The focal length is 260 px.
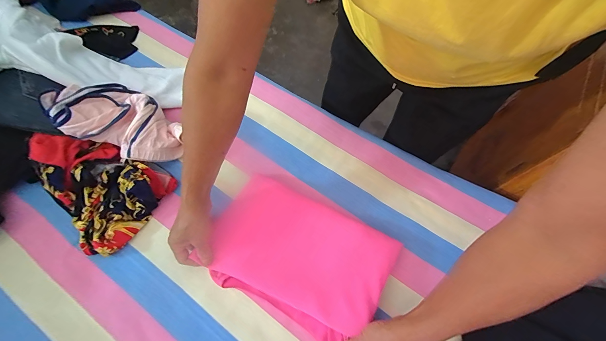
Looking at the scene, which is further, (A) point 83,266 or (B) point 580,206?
(A) point 83,266

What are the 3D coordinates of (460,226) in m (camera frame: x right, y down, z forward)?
(0.287, 0.102, 0.466)

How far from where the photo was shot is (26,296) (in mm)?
401

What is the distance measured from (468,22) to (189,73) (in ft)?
0.94

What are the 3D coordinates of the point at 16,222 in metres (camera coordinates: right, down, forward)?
(-0.495, 0.090, 0.442)

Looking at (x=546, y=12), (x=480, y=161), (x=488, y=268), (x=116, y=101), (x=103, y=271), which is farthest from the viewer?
(x=480, y=161)

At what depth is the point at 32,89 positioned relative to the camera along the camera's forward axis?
467mm

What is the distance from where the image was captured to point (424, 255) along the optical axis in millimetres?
433

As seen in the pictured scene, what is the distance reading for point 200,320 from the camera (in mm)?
413

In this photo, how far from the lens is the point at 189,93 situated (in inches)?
12.52

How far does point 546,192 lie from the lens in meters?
0.21

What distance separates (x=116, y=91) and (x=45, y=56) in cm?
12.4

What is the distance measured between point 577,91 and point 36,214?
1.02 metres

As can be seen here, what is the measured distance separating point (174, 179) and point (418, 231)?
46.1cm

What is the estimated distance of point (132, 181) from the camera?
0.43 meters

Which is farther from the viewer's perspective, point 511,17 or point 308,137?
point 308,137

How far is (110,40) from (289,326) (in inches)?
29.28

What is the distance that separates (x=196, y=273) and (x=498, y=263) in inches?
16.67

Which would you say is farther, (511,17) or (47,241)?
(47,241)

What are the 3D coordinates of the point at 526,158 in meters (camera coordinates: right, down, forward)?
(0.448, -0.024, 0.514)

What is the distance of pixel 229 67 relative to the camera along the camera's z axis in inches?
11.70

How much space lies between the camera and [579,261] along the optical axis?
208 mm

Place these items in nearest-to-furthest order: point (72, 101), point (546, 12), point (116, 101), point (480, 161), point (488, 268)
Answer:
1. point (546, 12)
2. point (488, 268)
3. point (72, 101)
4. point (116, 101)
5. point (480, 161)
